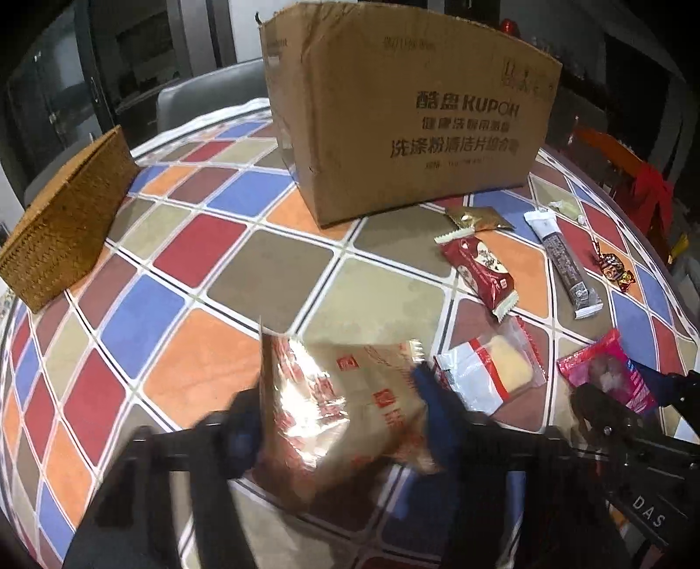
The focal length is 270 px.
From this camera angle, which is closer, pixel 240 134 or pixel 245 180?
pixel 245 180

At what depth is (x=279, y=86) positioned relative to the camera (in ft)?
0.457

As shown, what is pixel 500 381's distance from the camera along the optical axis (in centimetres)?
11.2

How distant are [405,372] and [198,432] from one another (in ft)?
0.276

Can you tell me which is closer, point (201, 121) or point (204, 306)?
point (204, 306)

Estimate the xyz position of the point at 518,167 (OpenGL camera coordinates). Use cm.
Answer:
(16.6, 12.5, -20.0)

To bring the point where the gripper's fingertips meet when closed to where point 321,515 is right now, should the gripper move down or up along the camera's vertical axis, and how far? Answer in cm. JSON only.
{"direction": "down", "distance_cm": 6.2}

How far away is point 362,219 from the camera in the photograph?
0.633 feet

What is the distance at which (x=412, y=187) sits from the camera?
0.184 metres

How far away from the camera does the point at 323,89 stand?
0.344 feet

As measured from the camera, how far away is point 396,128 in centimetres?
13.7

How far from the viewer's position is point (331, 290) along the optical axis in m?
0.158

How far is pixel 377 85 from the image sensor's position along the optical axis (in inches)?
4.33

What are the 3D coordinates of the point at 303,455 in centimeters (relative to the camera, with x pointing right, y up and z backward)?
(-1.5, -5.6, -8.3)

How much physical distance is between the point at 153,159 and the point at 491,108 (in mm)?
484

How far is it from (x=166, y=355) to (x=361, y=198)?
0.163 meters

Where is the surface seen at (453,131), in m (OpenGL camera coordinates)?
(0.074, 0.114, -0.150)

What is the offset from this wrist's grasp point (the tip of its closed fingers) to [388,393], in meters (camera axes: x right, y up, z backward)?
(0.017, -0.003, 0.031)

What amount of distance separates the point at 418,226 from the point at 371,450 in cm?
15.4

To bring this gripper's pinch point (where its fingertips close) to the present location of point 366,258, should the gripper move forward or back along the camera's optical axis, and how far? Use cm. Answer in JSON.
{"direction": "forward", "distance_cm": 4.1}

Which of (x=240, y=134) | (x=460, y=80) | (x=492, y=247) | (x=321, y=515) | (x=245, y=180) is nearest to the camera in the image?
(x=321, y=515)

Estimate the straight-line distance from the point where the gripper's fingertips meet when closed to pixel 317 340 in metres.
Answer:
0.022

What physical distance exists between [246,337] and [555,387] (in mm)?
183

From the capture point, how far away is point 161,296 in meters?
0.160

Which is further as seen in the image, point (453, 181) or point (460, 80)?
point (453, 181)

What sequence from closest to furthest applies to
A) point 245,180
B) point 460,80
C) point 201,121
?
point 460,80
point 245,180
point 201,121

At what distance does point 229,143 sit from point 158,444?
37.4 cm
